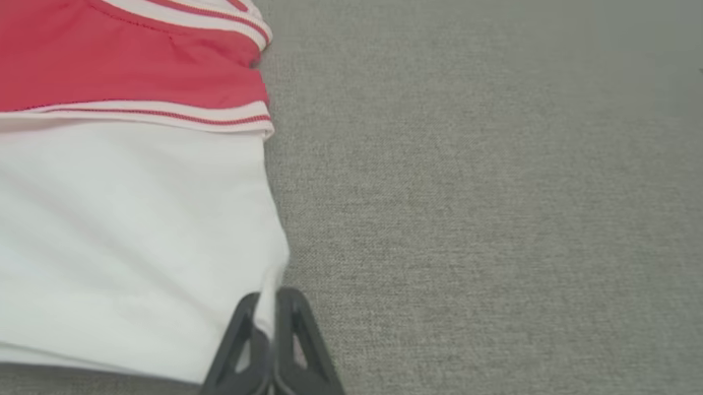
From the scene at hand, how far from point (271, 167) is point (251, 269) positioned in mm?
65

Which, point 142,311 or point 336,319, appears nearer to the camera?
point 142,311

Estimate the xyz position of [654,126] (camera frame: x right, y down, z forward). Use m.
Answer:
(0.128, -0.030, 0.240)

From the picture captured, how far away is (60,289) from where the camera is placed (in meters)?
0.115

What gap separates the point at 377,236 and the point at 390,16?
13.8 centimetres

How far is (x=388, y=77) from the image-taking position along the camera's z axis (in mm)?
230

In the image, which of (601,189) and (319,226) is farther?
(601,189)

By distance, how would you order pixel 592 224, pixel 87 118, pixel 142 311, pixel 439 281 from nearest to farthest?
pixel 142 311
pixel 87 118
pixel 439 281
pixel 592 224

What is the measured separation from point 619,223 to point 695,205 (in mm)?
38

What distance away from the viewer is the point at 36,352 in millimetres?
106

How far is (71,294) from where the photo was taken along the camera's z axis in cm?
11.5

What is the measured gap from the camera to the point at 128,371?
10.9cm

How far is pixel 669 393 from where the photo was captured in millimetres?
165

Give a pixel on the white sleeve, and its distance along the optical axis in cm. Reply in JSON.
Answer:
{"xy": [73, 252], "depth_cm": 12.0}

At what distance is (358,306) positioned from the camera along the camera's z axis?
15.8cm

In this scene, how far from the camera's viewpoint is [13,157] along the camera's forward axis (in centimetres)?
12.9

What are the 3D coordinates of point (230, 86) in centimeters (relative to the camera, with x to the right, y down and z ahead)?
(-4.6, -4.2, 18.7)

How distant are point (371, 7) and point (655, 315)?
7.30 inches
